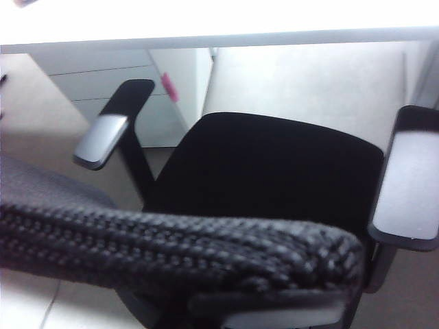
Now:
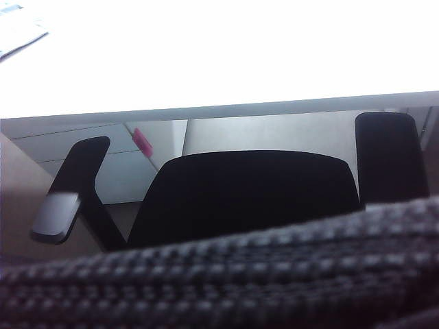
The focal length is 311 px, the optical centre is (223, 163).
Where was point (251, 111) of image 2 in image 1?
[286, 42]
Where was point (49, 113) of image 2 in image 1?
[103, 39]
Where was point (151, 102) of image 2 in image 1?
[196, 31]
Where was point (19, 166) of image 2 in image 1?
[48, 109]
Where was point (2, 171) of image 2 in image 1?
[31, 113]
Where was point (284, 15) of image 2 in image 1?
out of view
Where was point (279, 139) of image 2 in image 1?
[299, 97]
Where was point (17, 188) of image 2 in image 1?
[46, 129]
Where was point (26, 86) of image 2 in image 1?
[78, 15]
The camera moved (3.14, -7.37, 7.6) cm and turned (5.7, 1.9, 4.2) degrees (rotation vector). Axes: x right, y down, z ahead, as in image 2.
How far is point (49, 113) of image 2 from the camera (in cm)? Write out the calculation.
In image 1: (103, 39)
Lens distortion: small
With the camera's turn undone = (103, 39) rotated by (-5.7, -1.9, -4.2) degrees = (88, 81)
Parallax in x = 88 - 49 = 39 px
Pixels from centre = 88 - 223 = -135 px
Depth = (focal length · move right - pixels from centre · move ahead) / parallax = (311 · 3.14 - (-135) · 7.6) / 39 = (976.54 - (-1026)) / 39 = 2002.54 / 39 = 51.3 cm
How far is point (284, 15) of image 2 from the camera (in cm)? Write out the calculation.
In image 1: out of view, so can't triangulate
Depth by eye ≈ 54.9 cm
